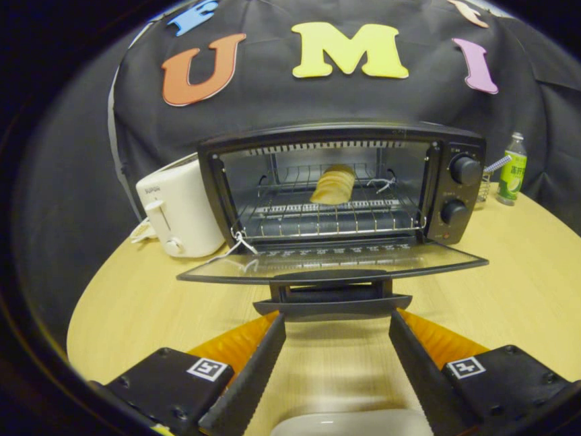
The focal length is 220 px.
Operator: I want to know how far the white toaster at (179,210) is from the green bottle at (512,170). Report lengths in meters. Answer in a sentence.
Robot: The straight-line distance between the white toaster at (179,210) and the green bottle at (512,170) is 0.643 meters.
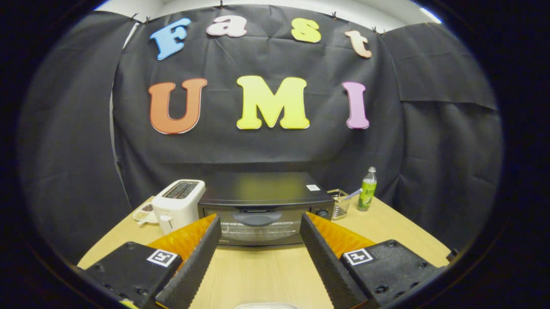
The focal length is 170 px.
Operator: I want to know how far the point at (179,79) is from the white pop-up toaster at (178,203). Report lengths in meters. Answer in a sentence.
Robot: The straight-line distance between the point at (179,79) and the white pop-up toaster at (178,203) is 0.707 meters.
